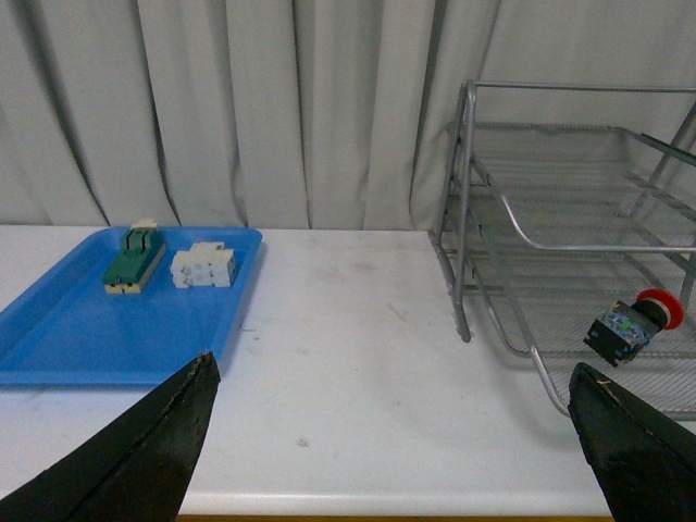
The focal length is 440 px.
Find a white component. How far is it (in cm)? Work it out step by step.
Location: (203, 268)
Opposite edges: (171, 265), (235, 264)
Span in pixels = √((235 − 171)² + (265 − 264)²) = 64 px
Actual span ≈ 8.2 cm
Distance = focal length × actual span ÷ span in pixels = 440 × 8.2 ÷ 64 = 56.4 cm
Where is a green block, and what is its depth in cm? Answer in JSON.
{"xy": [133, 261], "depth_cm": 58.6}
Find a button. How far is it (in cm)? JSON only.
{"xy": [634, 327], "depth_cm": 34.8}
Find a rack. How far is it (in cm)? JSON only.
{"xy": [468, 216], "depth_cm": 50.9}
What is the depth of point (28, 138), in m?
0.632
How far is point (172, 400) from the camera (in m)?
0.080
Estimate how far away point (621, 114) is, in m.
0.616
